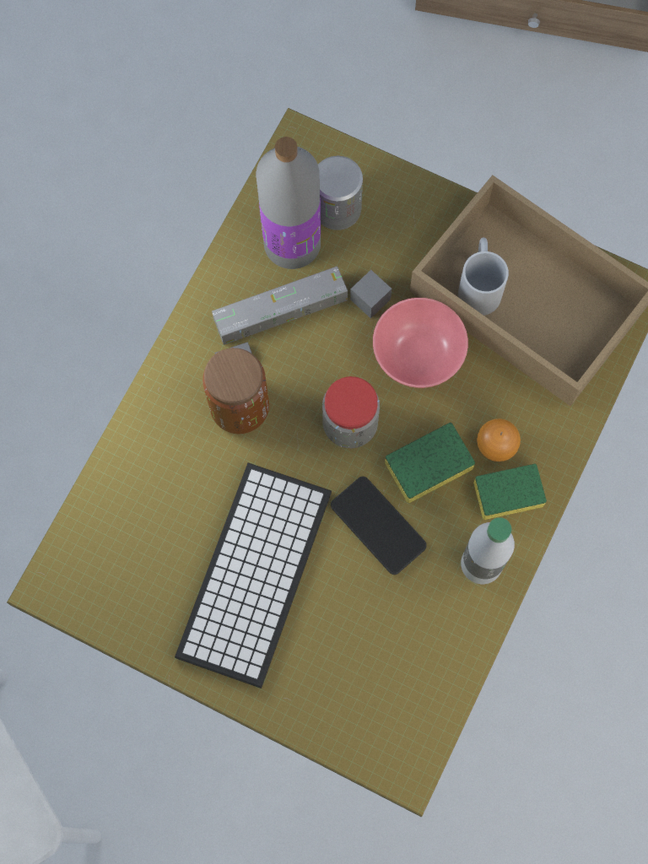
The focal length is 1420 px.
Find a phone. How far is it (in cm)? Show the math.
Location: (378, 525)
Opposite edges: (345, 489), (411, 561)
Apparent span = √((411 - 345)² + (561 - 489)²) = 98 px
Actual span ≈ 14.2 cm
Distance = focal length × actual span / apparent span = 1420 × 14.2 / 98 = 205.8 cm
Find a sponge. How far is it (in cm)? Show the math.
Location: (429, 462)
Opposite edges: (395, 480), (464, 444)
Apparent span = √((464 - 395)² + (480 - 444)²) = 78 px
Actual span ≈ 11.5 cm
Distance = focal length × actual span / apparent span = 1420 × 11.5 / 78 = 209.4 cm
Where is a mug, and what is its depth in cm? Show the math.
Location: (483, 280)
Opposite edges: (468, 304), (499, 257)
Apparent span = √((499 - 468)² + (304 - 257)²) = 56 px
Actual span ≈ 8.3 cm
Distance = focal length × actual span / apparent span = 1420 × 8.3 / 56 = 210.5 cm
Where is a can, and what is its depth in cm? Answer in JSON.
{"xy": [340, 192], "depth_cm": 209.0}
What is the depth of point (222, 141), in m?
3.292
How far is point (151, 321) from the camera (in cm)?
316.6
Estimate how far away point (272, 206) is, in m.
1.977
